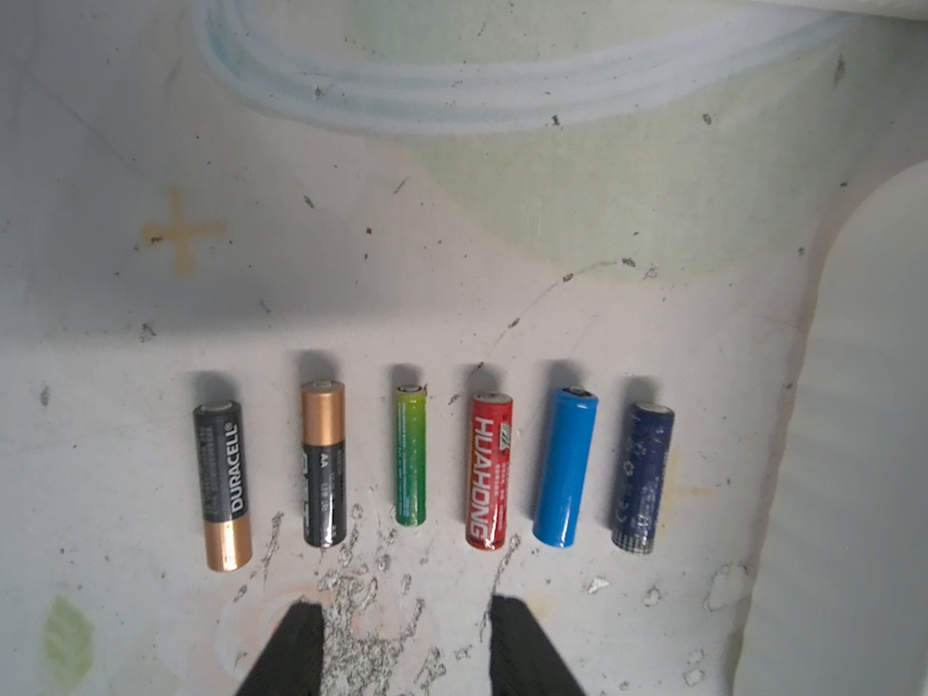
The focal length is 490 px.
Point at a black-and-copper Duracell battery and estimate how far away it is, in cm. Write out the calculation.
Location: (219, 415)
Edge pixels: (216, 402), (231, 570)
Size in the image = sqrt((231 - 216)**2 + (570 - 402)**2) = 169 px
Physical size ~ 5.1 cm
Depth = focal length * physical size / size in the image = 490 * 5.1 / 169 = 14.8 cm
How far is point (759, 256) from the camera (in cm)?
16.6
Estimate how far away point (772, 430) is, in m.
0.179
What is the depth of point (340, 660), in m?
0.175
